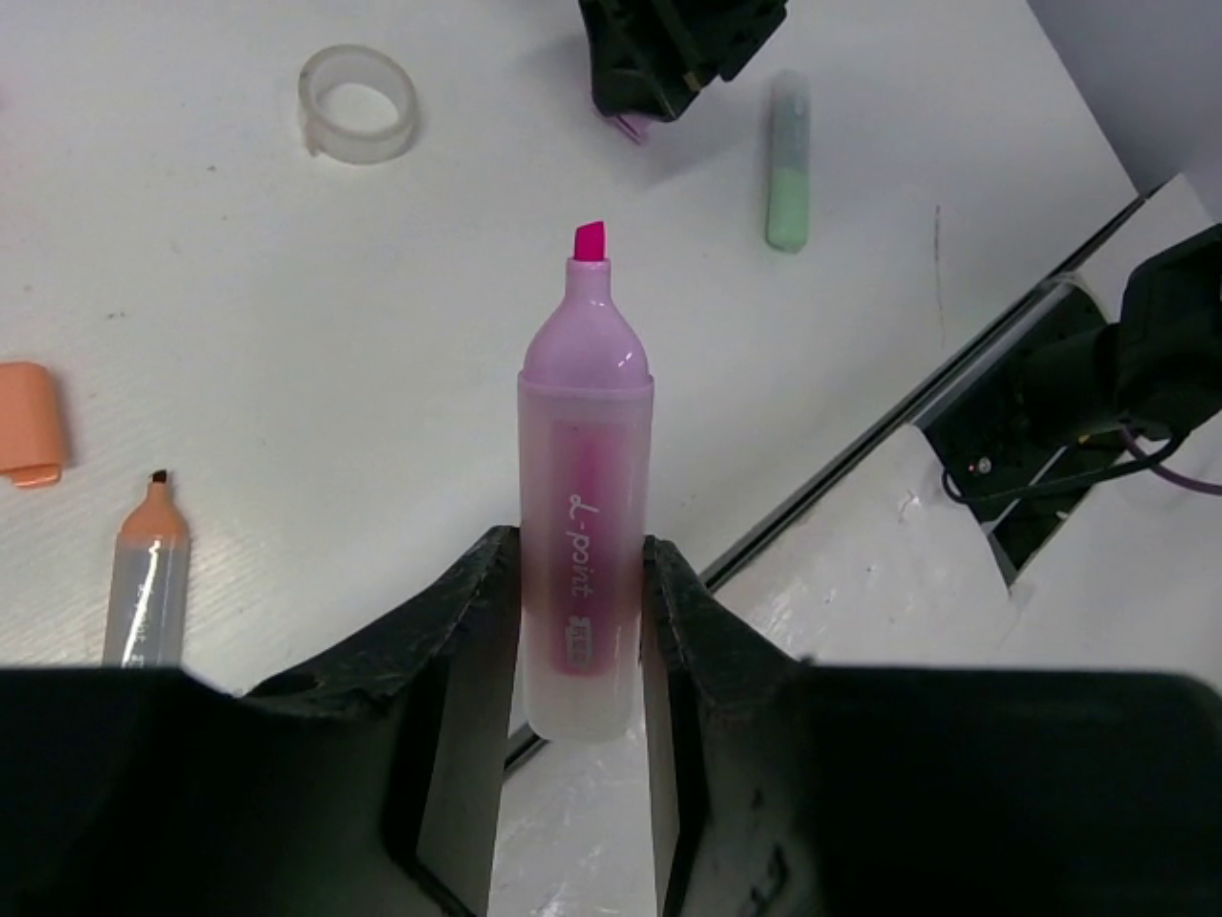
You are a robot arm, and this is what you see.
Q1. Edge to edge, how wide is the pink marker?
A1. 1 inch

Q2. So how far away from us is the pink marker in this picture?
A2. 5 inches

